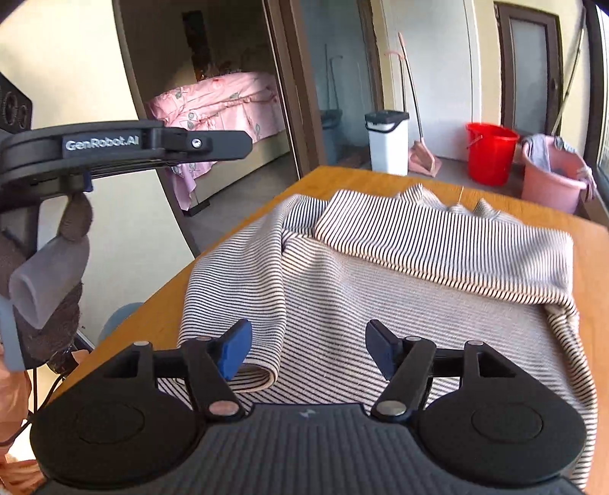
From point (x=327, y=176), how far is point (x=533, y=178) (metres)?
Answer: roughly 1.23 m
At what distance from the camera does the bed located at (x=221, y=99) appear (metres)?
Answer: Around 1.31 m.
Let me know the depth of the white bin located at (x=386, y=143). [metres]
Answer: The camera is 1.39 m from the white bin located at (x=386, y=143).
What distance is the red bucket located at (x=491, y=152) from the camera at (metres)?
Answer: Somewhere near 1.26 m.
Given 0.12 m, is the shirt located at (x=380, y=274) nearer the camera than that? Reply YES or NO.
Answer: NO
Is it the case that point (x=469, y=202) is closer to the camera than point (x=172, y=51)? Reply YES or NO.
Answer: YES
Depth reading at point (x=308, y=117) (metres)?
Answer: That's 1.20 m.
The white bin located at (x=386, y=143) is how far from the bed located at (x=221, y=99) (metres)?
Answer: The distance is about 0.93 m.
